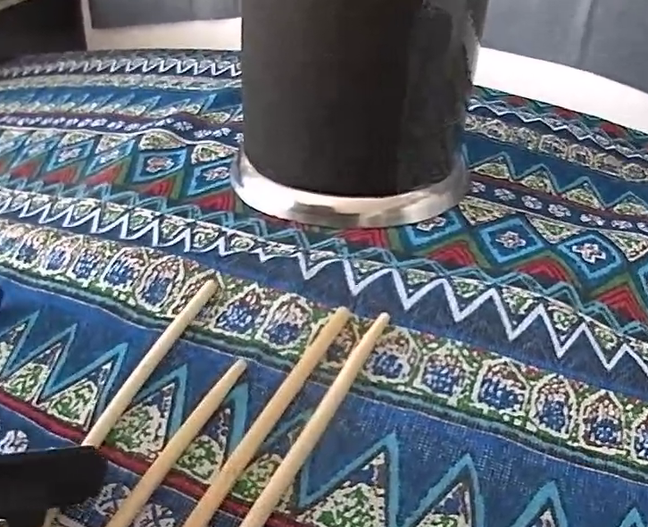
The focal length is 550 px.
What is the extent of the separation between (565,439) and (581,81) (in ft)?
1.328

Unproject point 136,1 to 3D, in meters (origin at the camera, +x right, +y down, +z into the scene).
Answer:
(-0.236, -0.332, 0.597)

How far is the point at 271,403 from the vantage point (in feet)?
0.512

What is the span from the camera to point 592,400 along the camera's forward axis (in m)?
0.161

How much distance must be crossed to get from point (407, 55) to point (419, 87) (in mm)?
16

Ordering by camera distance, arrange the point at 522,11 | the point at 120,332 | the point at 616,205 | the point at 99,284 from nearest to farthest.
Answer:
the point at 120,332, the point at 99,284, the point at 616,205, the point at 522,11

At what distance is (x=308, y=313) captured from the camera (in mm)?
191

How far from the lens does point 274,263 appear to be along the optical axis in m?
0.209

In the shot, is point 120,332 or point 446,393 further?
point 120,332

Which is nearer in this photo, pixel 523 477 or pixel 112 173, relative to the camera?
pixel 523 477

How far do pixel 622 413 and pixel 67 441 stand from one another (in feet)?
0.586

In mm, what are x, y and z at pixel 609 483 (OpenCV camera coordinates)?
(83, 62, 135)

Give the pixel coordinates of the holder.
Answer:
(360, 31)

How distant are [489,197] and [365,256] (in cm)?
8.2

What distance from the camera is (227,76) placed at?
0.407 meters

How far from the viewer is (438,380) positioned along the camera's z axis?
6.59 inches

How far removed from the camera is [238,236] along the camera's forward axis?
23.0cm

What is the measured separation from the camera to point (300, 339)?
7.17 inches
